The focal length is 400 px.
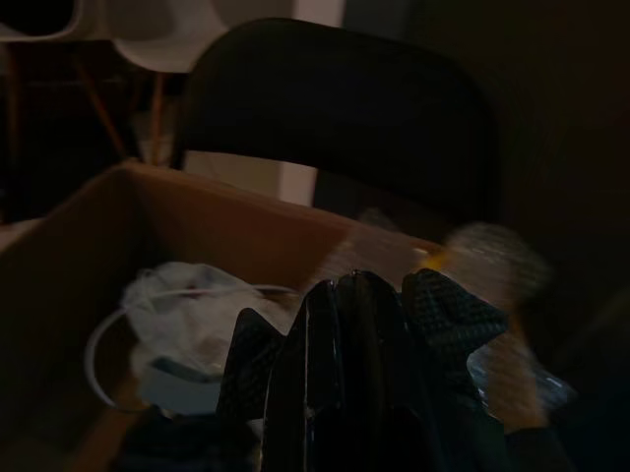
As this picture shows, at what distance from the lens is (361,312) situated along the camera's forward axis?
0.084 metres

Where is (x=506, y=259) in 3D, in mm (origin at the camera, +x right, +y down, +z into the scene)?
(164, 25, 348)

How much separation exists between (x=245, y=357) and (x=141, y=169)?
0.407 metres

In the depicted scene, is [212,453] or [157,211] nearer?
[212,453]

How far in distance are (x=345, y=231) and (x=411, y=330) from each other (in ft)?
1.089

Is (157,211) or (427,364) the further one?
(157,211)

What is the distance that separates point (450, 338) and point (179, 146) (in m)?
0.501

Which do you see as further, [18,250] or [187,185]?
[187,185]

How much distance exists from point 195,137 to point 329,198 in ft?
1.167

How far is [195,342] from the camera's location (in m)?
0.400

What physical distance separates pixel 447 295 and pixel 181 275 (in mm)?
412

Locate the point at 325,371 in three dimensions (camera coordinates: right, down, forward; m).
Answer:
(0.001, 0.024, 0.070)

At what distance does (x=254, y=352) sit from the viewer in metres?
0.104

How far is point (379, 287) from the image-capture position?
89 millimetres

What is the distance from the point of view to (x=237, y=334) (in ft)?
0.352

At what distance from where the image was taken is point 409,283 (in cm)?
11.3

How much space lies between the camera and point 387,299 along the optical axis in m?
0.085

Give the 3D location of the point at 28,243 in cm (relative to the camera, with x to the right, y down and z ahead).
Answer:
(-25.2, 1.1, 35.0)

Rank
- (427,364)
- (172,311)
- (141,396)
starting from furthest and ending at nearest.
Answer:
(172,311), (141,396), (427,364)

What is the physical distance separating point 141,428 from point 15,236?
194mm

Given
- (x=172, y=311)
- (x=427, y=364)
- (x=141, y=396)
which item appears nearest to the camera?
(x=427, y=364)

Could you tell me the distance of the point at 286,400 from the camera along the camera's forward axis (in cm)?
6.7

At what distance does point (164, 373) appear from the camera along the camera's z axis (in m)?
0.338
